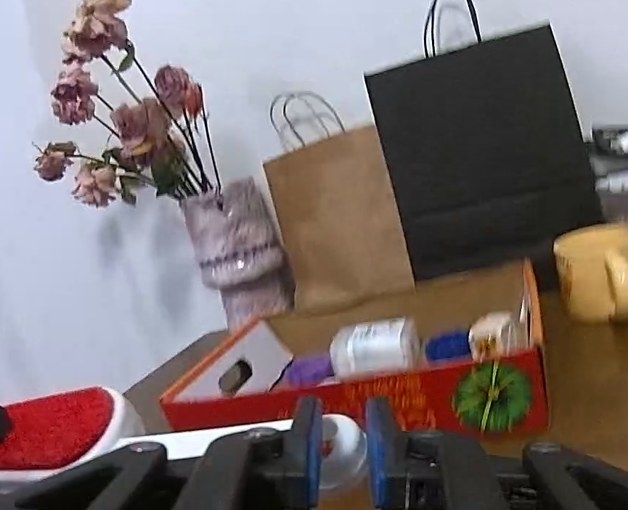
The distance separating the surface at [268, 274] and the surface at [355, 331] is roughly 11 inches.
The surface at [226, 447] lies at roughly 4 inches from the camera.
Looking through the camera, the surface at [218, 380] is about 21 inches away.
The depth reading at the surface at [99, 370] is 47 inches.
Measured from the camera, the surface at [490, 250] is 26 inches away.
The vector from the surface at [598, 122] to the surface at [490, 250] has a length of 10 inches.
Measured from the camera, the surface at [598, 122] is 26 inches away.
